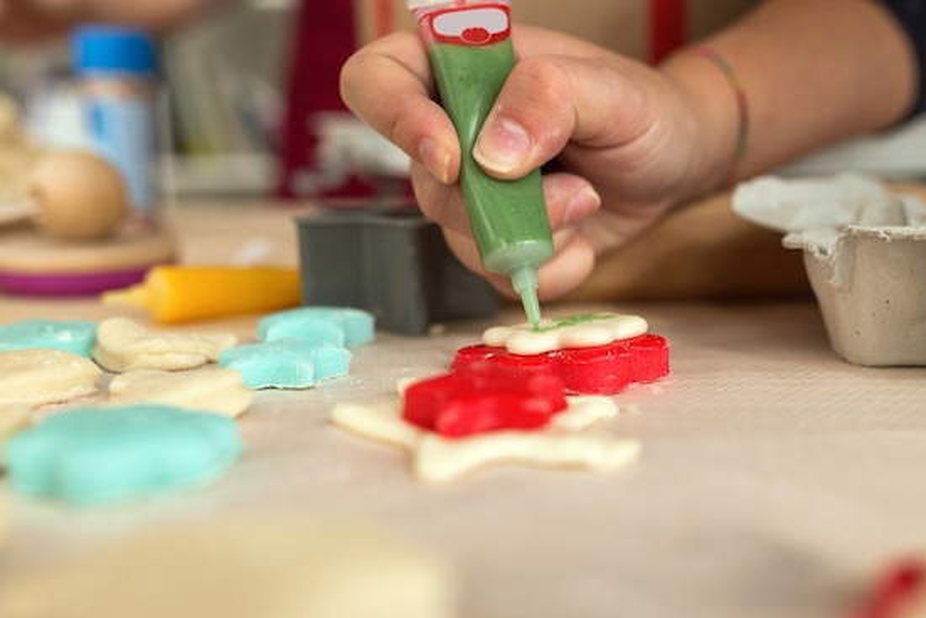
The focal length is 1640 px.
### Estimate the real-world distance between the spot at <819, 12> and the grey cookie cutter at <388, 268>.
around 20.2cm

### What is the depth value of the red object in background at <586, 364>?
around 39.4cm

### which is deeper the bracelet at <739, 105> or the spot at <41, 490>
the bracelet at <739, 105>

### From the camera's viewpoint, is the spot at <819, 12> closer in than the spot at <440, 117>?
no

### How far away from the viewer does the grey cookie cutter sit?
around 47.9cm

### Estimate the distance between the camera and the spot at <830, 598>.
around 29.5cm

### How far is the bracelet at <739, 105> from the red object in background at <586, 364>?
around 17.6cm

### Tell me how far it is between the spot at <440, 117> and the spot at <830, 598>.
around 18.5cm

